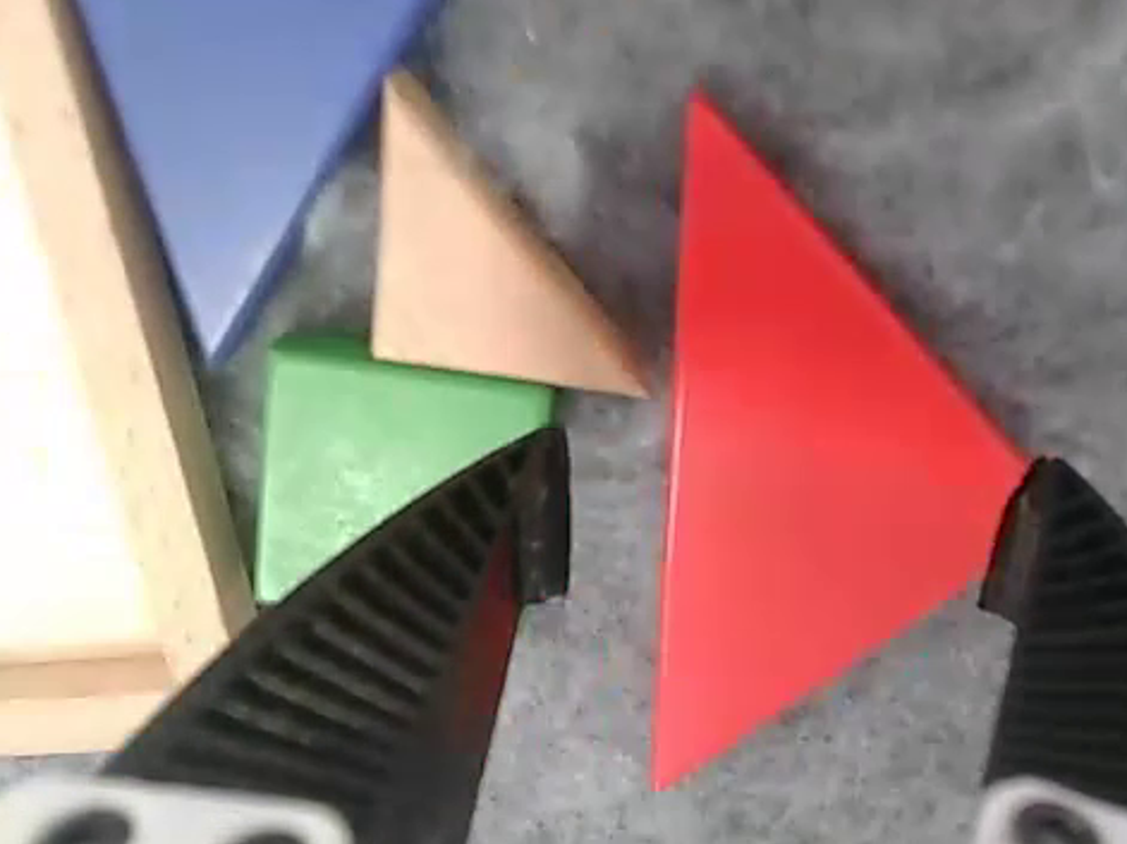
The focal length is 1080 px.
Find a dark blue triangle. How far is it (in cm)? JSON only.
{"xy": [252, 80], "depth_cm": 12.3}
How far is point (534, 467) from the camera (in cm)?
11.5
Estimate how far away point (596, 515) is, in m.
0.147
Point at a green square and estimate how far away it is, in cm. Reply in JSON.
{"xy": [372, 465], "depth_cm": 13.7}
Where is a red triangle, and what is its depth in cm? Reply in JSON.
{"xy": [802, 450], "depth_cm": 13.6}
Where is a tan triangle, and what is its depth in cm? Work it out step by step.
Pixel: (467, 271)
Edge pixels: (374, 353), (528, 228)
Span in the image = √((528 − 374)² + (353 − 228)²) = 198 px
Real span ≈ 2.5 cm
Distance from the camera = focal length × real span / span in the image = 1080 × 2.5 / 198 = 13.6 cm
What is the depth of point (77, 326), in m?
0.131
